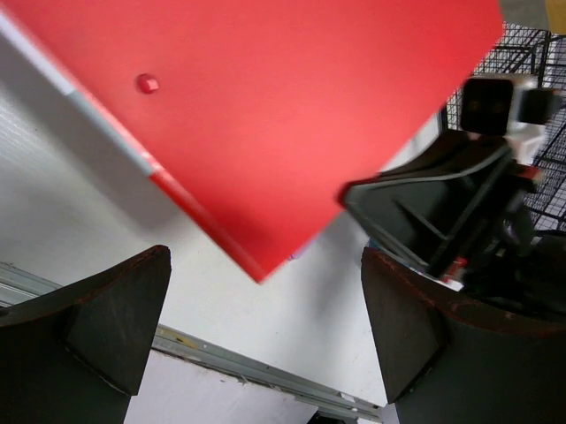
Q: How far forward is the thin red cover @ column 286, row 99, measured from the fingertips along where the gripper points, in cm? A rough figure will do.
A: About 7 centimeters
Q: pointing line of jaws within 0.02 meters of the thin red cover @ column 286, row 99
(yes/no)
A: No
